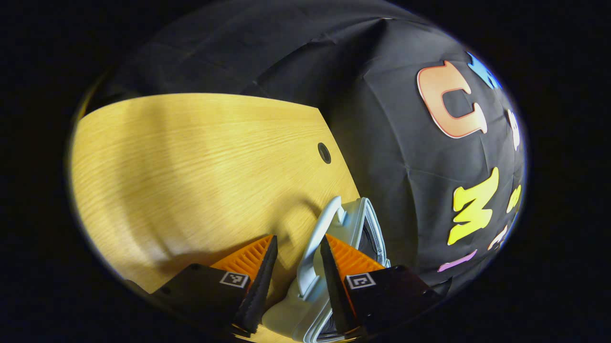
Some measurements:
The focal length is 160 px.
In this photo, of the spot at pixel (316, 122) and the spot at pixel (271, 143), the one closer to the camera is the spot at pixel (271, 143).
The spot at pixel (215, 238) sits 3.7 in from the camera.
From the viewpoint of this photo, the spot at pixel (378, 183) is 16.8 in away.
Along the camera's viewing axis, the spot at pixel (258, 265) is 3.2 in out.
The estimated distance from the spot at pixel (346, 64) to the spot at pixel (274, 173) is 17.5 in.
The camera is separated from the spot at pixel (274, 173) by 7.0 in.
